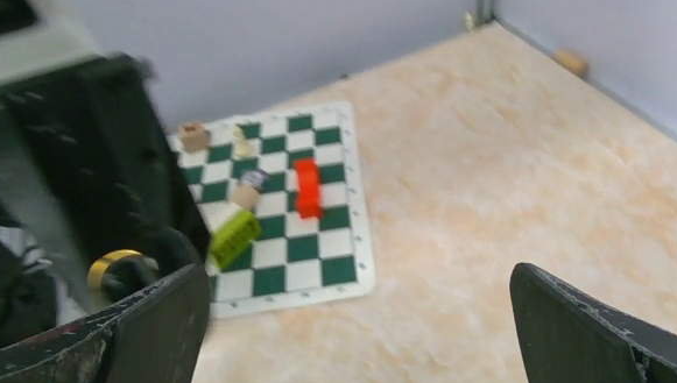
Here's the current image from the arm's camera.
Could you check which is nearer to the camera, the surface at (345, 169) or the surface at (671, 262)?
The surface at (671, 262)
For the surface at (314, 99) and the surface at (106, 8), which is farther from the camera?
The surface at (314, 99)
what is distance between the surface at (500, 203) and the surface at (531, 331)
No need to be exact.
Roughly 18 inches
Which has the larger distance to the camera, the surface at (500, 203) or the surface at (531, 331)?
The surface at (500, 203)
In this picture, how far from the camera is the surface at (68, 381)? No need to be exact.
Roughly 3 inches
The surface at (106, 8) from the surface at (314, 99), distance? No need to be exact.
Roughly 11 inches
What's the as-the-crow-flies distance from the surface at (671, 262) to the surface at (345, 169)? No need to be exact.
Roughly 15 inches
